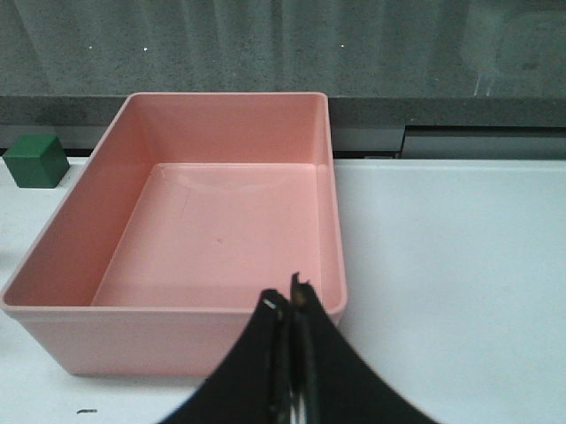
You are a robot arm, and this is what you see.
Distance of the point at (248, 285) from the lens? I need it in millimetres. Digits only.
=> 427
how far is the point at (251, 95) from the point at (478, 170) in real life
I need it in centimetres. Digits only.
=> 30.6
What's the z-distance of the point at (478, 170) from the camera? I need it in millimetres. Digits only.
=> 568
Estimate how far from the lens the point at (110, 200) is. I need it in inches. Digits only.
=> 18.0
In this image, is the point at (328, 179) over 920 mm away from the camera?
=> no
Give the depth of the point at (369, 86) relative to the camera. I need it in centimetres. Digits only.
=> 55.2
